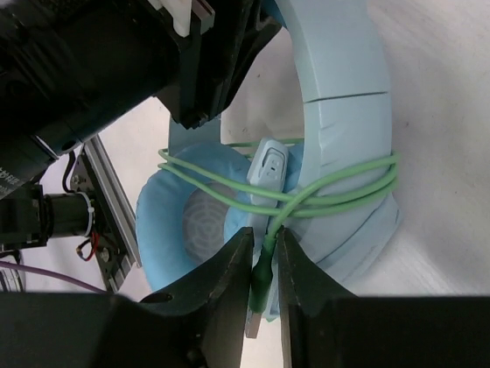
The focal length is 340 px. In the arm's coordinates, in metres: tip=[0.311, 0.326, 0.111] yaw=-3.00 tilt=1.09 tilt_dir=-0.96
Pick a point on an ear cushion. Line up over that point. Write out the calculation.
Ear cushion: pixel (159, 226)
Spot straight below the gripper: (271, 233)
Error right in the picture ≈ -0.068 m
Error up in the picture ≈ 0.001 m
Picture right, in the arm's axes = (cos(yaw), sin(yaw)) = (cos(-3.00), sin(-3.00)) = (-0.990, -0.141)
Picture up, in the arm's axes = (-sin(yaw), cos(yaw)) = (0.141, -0.990)
Move = error right × picture right + error up × picture up = -0.068 × (-0.990, -0.141) + 0.001 × (0.141, -0.990) = (0.067, 0.009) m
Target = tip + move = (0.311, 0.326) + (0.067, 0.009) = (0.378, 0.335) m
Length of the move = √(0.067² + 0.009²) = 0.068 m
Lined up already (within 0.02 m)? 0.068 ≥ 0.02, so no
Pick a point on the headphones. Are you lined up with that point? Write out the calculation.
Headphones: pixel (350, 68)
Spot straight below the gripper: (271, 233)
Error right in the picture ≈ 0.034 m
Error up in the picture ≈ 0.069 m
Picture right, in the arm's axes = (cos(yaw), sin(yaw)) = (cos(-3.00), sin(-3.00)) = (-0.990, -0.141)
Picture up, in the arm's axes = (-sin(yaw), cos(yaw)) = (0.141, -0.990)
Move = error right × picture right + error up × picture up = 0.034 × (-0.990, -0.141) + 0.069 × (0.141, -0.990) = (-0.024, -0.073) m
Target = tip + move = (0.311, 0.326) + (-0.024, -0.073) = (0.287, 0.253) m
Length of the move = √((-0.024)² + (-0.073)²) = 0.077 m
Lined up (within 0.02 m)? 0.077 ≥ 0.02, so no
